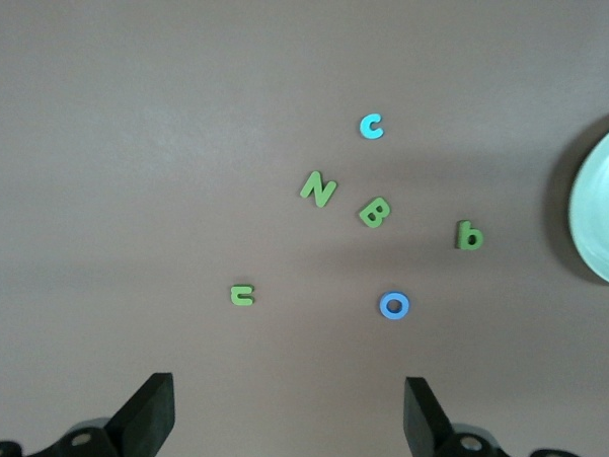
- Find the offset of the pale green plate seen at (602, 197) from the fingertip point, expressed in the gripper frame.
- right: 323 mm, up: 94 mm, forward: 269 mm
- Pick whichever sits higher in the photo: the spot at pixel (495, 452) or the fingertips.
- the fingertips
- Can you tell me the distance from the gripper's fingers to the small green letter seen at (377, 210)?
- 300 mm
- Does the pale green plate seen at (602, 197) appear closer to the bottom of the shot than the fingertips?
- no
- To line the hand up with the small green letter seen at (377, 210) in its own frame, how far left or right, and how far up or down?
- right: 80 mm, up: 79 mm
